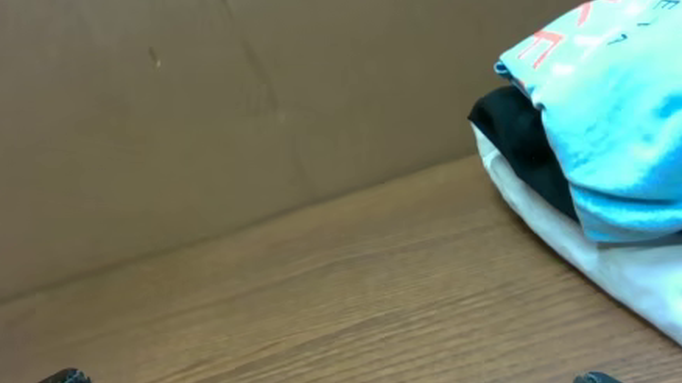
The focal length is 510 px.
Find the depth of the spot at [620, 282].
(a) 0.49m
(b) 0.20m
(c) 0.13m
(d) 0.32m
d
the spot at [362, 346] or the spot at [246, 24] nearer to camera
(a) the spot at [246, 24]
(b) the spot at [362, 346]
b
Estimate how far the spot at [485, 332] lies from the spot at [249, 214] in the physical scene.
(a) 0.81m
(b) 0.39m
b
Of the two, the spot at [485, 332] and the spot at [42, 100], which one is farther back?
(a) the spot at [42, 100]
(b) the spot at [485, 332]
a
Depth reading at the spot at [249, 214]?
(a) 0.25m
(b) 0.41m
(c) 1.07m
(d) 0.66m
d
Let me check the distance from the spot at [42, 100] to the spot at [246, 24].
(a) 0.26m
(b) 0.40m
a
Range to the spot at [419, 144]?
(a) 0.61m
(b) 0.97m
a
